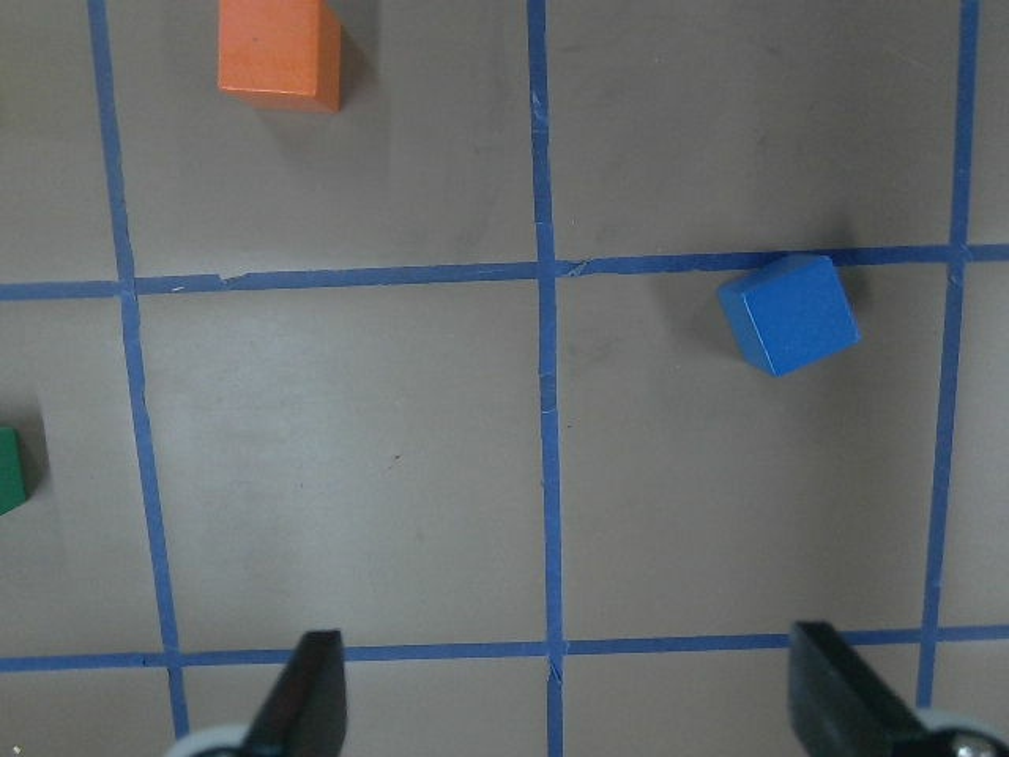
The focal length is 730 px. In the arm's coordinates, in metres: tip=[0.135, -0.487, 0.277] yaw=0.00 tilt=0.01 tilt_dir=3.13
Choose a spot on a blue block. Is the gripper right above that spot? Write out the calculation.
Blue block: pixel (790, 316)
Where the gripper would land: (533, 422)
Error right in the image ≈ 0.132 m
Error up in the image ≈ 0.063 m
Image right, in the arm's axes = (cos(yaw), sin(yaw)) = (cos(0.00), sin(0.00)) = (1.000, 0.000)
Image up, in the arm's axes = (-sin(yaw), cos(yaw)) = (0.000, 1.000)
Move = error right × image right + error up × image up = 0.132 × (1.000, 0.000) + 0.063 × (0.000, 1.000) = (0.132, 0.063) m
New position = tip + move = (0.135, -0.487) + (0.132, 0.063) = (0.267, -0.424) m
Length of the move = √(0.132² + 0.063²) = 0.146 m
Lined up (within 0.02 m)? 0.146 ≥ 0.02, so no
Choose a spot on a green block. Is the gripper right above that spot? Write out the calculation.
Green block: pixel (11, 481)
Where the gripper would land: (533, 422)
Error right in the image ≈ -0.312 m
Error up in the image ≈ -0.028 m
Image right, in the arm's axes = (cos(yaw), sin(yaw)) = (cos(0.00), sin(0.00)) = (1.000, 0.000)
Image up, in the arm's axes = (-sin(yaw), cos(yaw)) = (0.000, 1.000)
Move = error right × image right + error up × image up = -0.312 × (1.000, 0.000) + (-0.028) × (0.000, 1.000) = (-0.312, -0.028) m
New position = tip + move = (0.135, -0.487) + (-0.312, -0.028) = (-0.177, -0.515) m
Length of the move = √((-0.312)² + (-0.028)²) = 0.313 m
Lined up (within 0.02 m)? 0.313 ≥ 0.02, so no
